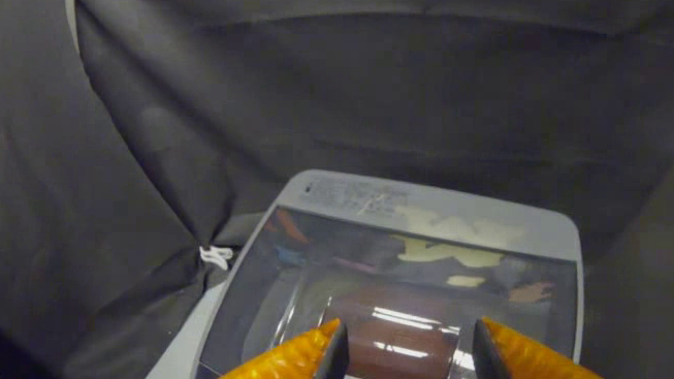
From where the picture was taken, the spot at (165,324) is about 112 cm away.
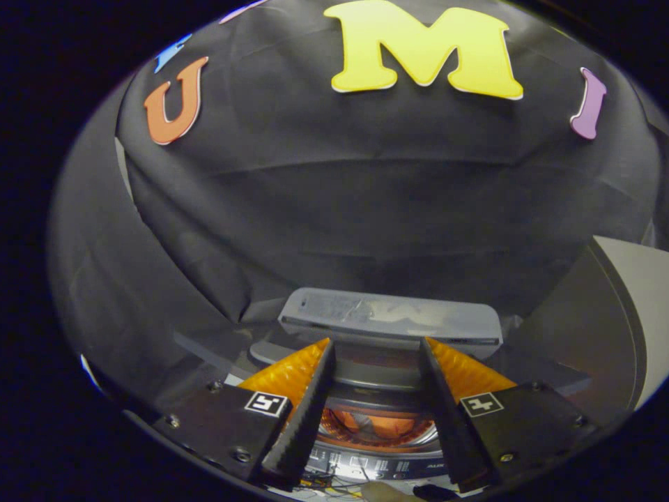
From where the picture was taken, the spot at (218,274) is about 86 cm away.
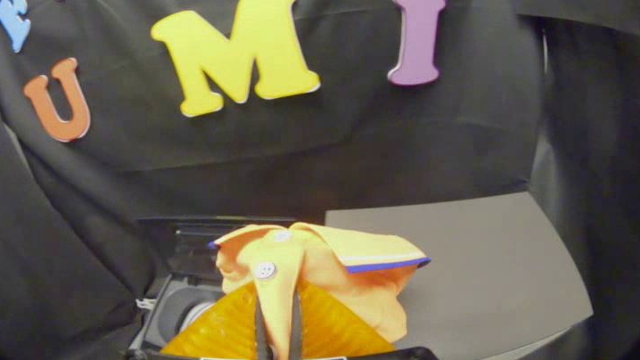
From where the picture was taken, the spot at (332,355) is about 8 cm away.
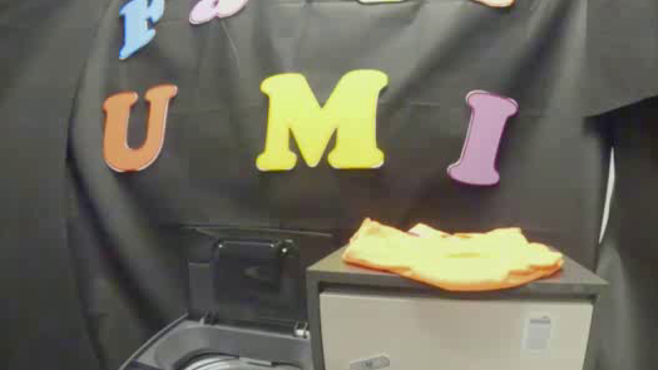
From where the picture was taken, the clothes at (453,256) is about 51 cm away.
